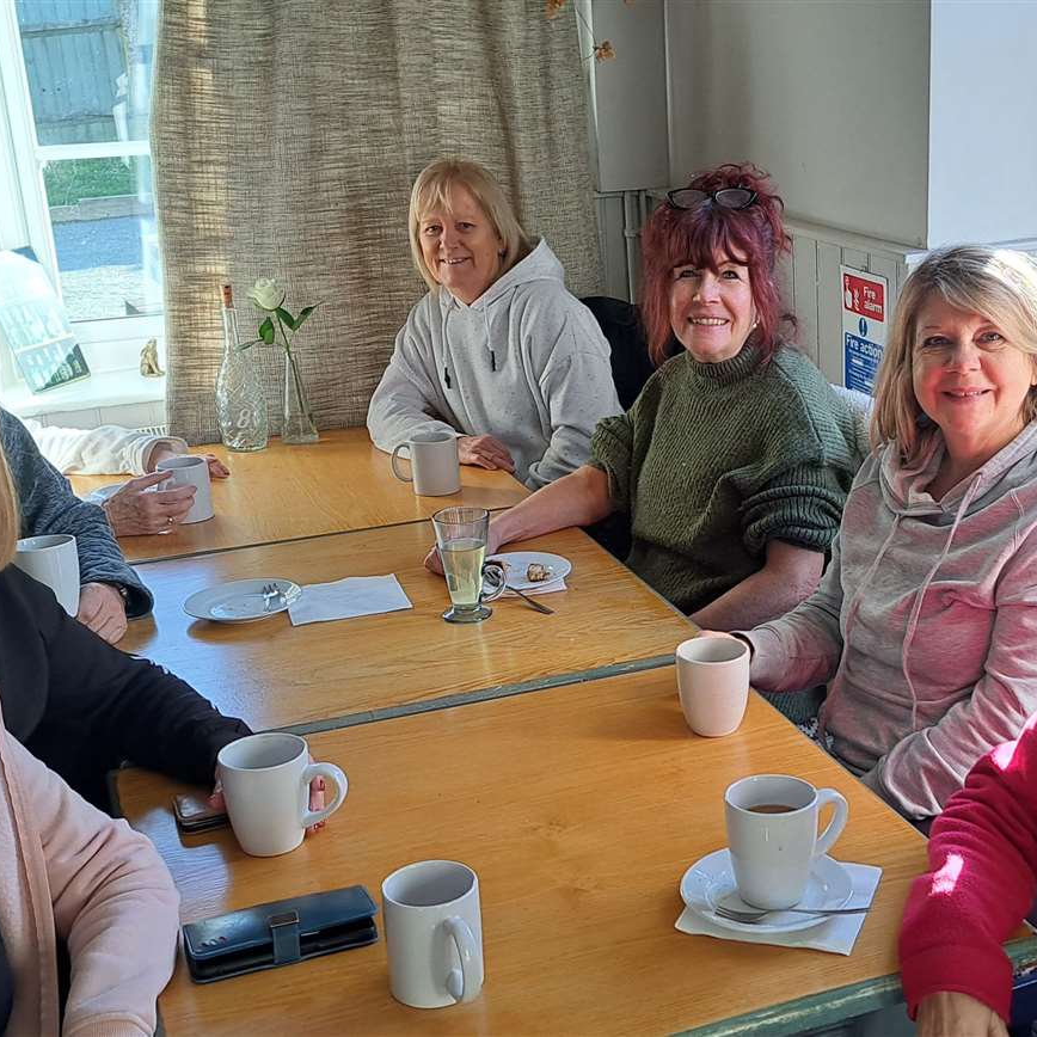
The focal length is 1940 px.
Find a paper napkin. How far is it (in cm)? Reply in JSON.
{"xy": [807, 937], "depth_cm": 146.6}
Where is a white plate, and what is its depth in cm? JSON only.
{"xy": [722, 891], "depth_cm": 151.7}
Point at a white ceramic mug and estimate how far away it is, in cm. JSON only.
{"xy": [433, 934], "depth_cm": 138.3}
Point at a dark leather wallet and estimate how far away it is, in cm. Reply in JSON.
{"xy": [280, 932], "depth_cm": 146.3}
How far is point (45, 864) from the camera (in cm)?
153.3
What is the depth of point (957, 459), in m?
2.040
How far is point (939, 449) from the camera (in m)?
2.064
